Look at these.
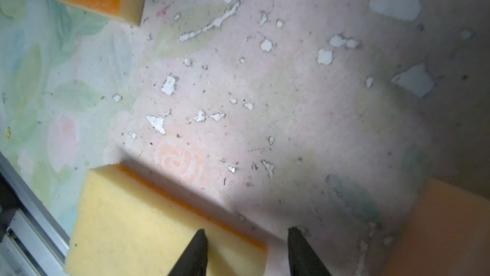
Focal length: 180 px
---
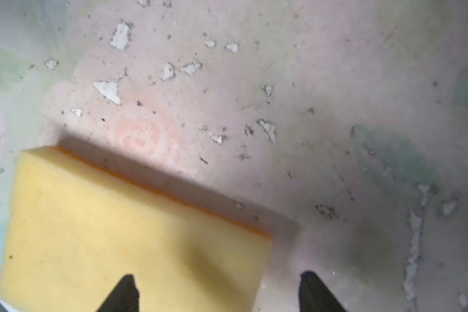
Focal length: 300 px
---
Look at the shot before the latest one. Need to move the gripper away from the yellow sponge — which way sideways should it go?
right
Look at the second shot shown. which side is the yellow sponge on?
left
